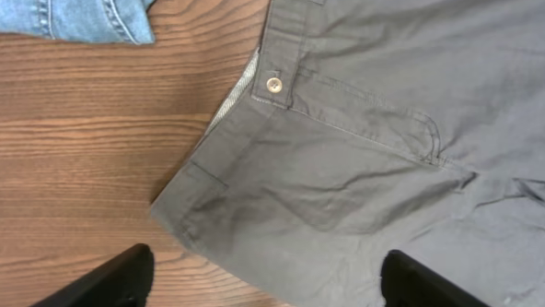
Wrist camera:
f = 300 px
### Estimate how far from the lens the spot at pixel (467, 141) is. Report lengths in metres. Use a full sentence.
The spot at pixel (467, 141) sits 0.331 metres from the camera.

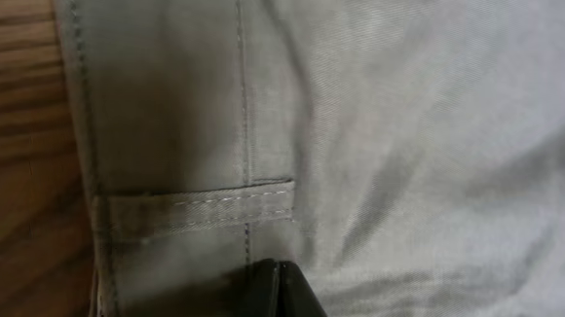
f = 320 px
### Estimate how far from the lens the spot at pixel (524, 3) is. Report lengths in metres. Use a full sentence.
The spot at pixel (524, 3) sits 0.113 metres from the camera.

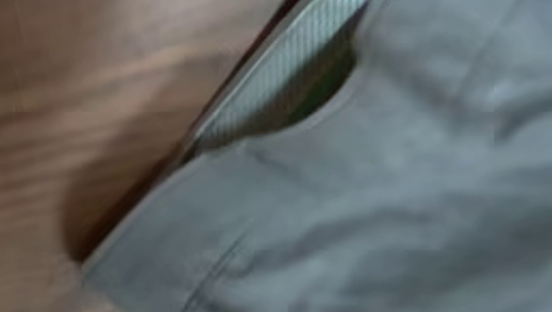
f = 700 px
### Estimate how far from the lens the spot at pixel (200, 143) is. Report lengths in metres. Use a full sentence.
The spot at pixel (200, 143) sits 0.231 metres from the camera.

